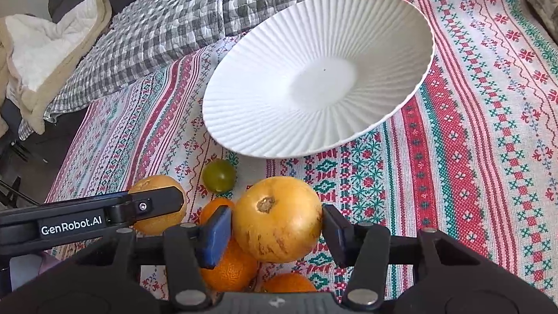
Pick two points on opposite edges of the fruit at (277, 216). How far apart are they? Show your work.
Actual span ≈ 4.1 cm
Edge pixels: (277, 176), (277, 262)
Span in pixels = 262 - 176 = 86 px
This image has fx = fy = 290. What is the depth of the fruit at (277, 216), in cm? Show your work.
Depth = focal length * actual span / span in pixels = 290 * 4.1 / 86 = 13.8 cm
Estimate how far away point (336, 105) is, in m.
0.234
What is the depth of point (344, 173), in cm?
20.3
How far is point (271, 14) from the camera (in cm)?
36.6
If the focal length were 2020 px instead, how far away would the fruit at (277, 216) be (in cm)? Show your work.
Depth = focal length * actual span / span in pixels = 2020 * 4.1 / 86 = 96.3 cm
